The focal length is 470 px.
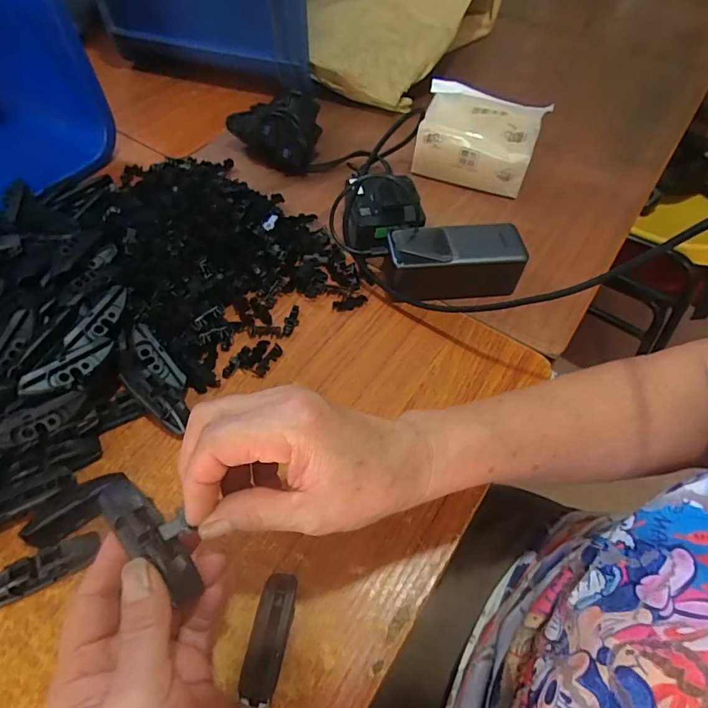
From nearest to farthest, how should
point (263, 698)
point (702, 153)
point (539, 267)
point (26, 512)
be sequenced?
point (263, 698)
point (26, 512)
point (539, 267)
point (702, 153)

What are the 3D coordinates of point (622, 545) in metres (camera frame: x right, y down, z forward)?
(0.144, 0.103, 0.251)

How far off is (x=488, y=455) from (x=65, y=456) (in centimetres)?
30.9

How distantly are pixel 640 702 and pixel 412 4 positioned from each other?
80.3 cm

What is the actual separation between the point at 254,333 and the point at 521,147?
1.189ft

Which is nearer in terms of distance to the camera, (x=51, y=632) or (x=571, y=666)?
(x=571, y=666)

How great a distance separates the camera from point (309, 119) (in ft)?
1.823

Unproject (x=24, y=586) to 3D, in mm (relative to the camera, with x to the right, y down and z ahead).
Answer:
(-216, 152, 306)

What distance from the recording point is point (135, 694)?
0.193m

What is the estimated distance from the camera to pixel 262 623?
29.7 centimetres

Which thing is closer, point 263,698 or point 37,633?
point 263,698

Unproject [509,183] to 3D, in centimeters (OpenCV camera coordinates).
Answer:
(18.2, -20.0, 54.6)

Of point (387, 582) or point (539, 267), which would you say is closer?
point (387, 582)

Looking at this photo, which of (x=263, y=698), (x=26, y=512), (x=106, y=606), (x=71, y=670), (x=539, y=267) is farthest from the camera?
(x=539, y=267)

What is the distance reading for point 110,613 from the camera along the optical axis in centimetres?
23.2

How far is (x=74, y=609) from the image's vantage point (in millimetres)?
230

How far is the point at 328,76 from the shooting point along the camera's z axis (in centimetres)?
65.5

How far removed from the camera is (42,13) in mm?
485

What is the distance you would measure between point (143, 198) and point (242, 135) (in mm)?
169

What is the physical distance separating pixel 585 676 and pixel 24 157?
750 millimetres

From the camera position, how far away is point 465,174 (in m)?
0.556

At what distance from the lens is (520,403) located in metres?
0.283

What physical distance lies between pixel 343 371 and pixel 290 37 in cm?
48.2
